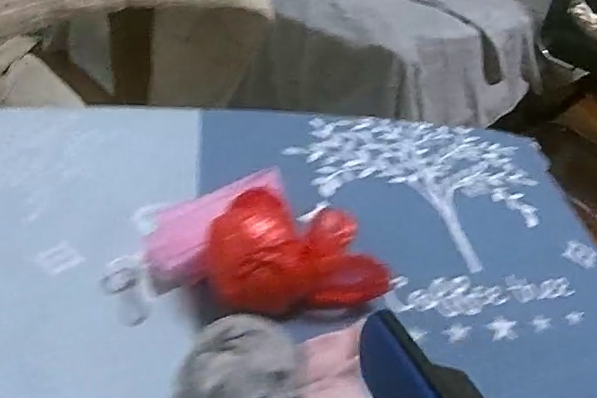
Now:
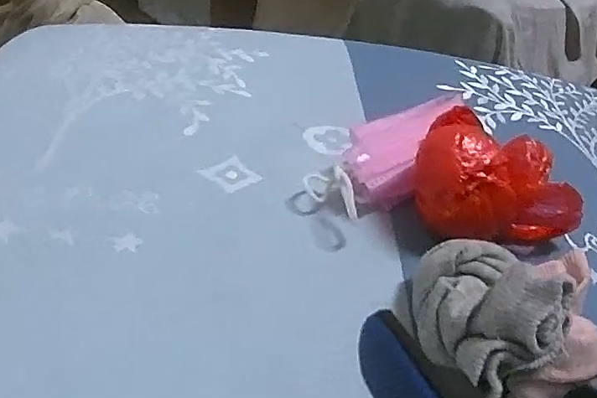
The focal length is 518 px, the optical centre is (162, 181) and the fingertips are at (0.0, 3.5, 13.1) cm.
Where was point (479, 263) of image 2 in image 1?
[239, 340]
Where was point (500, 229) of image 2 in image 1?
[299, 298]
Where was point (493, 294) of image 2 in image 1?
[234, 372]
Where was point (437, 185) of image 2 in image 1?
[223, 265]
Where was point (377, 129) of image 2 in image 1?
[182, 213]
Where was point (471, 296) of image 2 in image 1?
[220, 372]
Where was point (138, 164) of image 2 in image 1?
out of view
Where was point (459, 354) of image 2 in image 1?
out of view
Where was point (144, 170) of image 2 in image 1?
out of view
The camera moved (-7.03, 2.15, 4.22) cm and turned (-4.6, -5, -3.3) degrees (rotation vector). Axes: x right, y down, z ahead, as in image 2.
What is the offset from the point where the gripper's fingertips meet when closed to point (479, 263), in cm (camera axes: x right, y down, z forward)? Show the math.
Match in image 1: (239, 340)
Lens distortion: too large to triangulate
Depth ≈ 16.5 cm
Right of the camera ≈ 11.8 cm
Down from the camera ≈ 3.1 cm
Offset = (right, down, depth) − fingertips = (11.8, 3.1, 16.5) − (0.0, 3.5, 13.1) = (11.8, -0.4, 3.4) cm
Would closing now pinch that exact spot? no
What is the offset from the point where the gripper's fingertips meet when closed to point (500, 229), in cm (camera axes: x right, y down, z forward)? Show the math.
Match in image 1: (299, 298)
Lens distortion: too large to triangulate
Depth ≈ 19.7 cm
Right of the camera ≈ 15.3 cm
Down from the camera ≈ 2.2 cm
Offset = (right, down, depth) − fingertips = (15.3, 2.2, 19.7) − (0.0, 3.5, 13.1) = (15.3, -1.3, 6.6) cm
Would closing now pinch that exact spot? no
